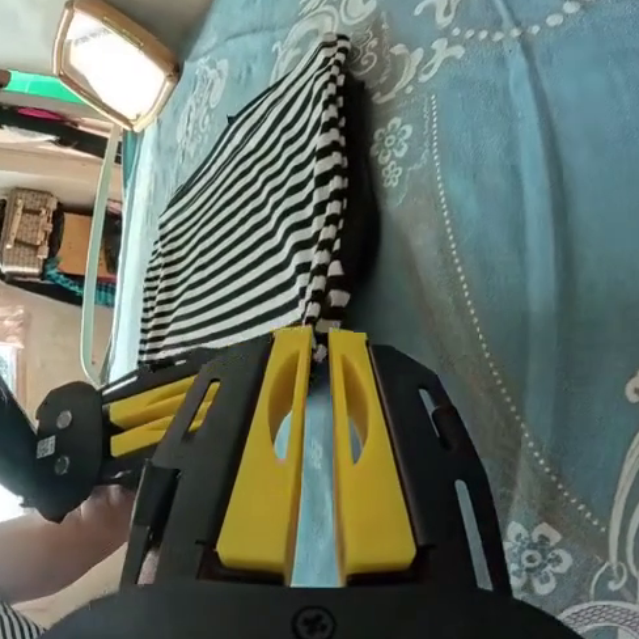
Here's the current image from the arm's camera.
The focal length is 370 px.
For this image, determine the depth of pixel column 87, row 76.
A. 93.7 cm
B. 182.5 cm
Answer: A.
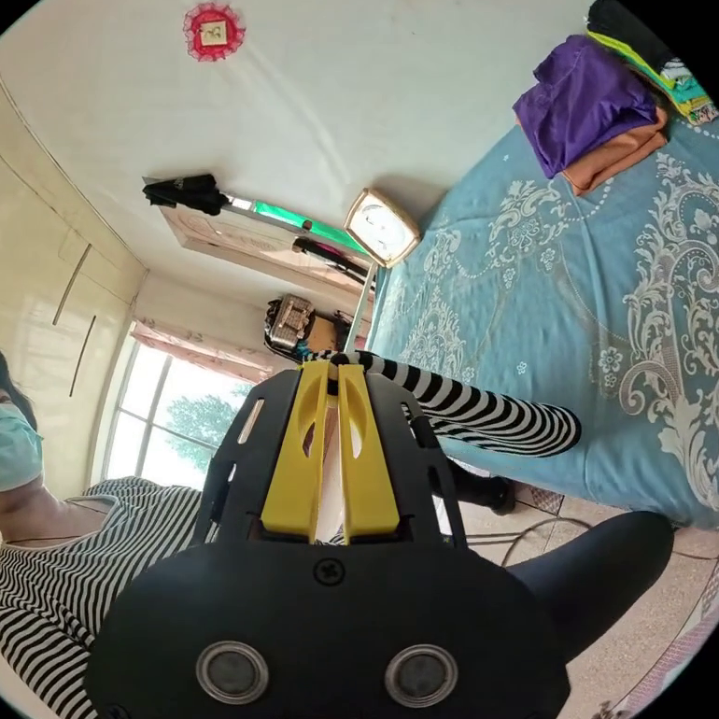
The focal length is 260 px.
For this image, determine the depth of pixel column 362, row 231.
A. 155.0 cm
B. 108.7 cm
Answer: A.
